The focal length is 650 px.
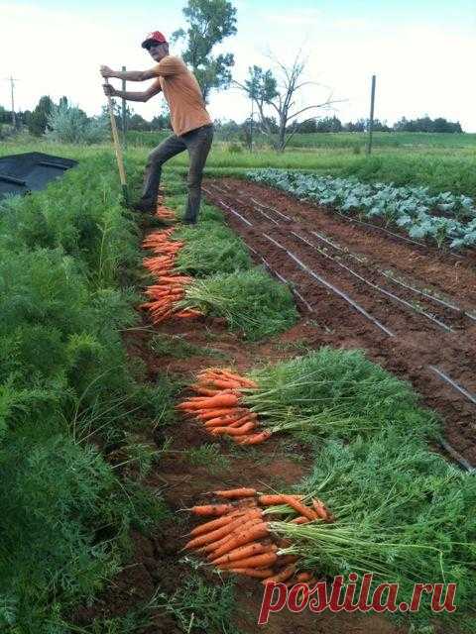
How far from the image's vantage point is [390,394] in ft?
14.3

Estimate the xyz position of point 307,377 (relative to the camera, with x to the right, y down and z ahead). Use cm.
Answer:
(47, 41, 439)

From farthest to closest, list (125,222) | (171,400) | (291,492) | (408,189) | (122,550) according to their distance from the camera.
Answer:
(408,189) > (125,222) > (171,400) > (291,492) > (122,550)

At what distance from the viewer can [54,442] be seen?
2.53m

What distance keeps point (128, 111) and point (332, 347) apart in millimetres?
40291

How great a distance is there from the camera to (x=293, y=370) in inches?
177

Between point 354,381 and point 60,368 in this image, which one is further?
point 354,381

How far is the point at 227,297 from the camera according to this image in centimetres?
641

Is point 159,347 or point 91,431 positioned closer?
point 91,431

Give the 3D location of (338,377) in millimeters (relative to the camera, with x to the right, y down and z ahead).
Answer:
(678, 411, 4383)

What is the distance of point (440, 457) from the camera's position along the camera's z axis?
3730 millimetres

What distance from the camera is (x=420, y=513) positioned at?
3.04 meters

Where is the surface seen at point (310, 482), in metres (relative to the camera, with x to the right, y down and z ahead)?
(0.38, 0.86, 3.37)

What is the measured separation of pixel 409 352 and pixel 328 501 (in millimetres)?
2685

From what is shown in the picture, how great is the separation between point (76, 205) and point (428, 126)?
62848 mm

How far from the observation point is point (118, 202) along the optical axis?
25.8 feet

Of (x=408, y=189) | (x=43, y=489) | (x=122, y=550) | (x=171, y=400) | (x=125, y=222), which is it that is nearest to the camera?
(x=43, y=489)

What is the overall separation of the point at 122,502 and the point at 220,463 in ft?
2.92

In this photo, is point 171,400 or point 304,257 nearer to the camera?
point 171,400

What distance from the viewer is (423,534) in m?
2.88

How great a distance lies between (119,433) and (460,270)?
647cm

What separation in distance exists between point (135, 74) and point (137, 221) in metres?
2.12

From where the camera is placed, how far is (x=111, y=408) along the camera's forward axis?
356 centimetres
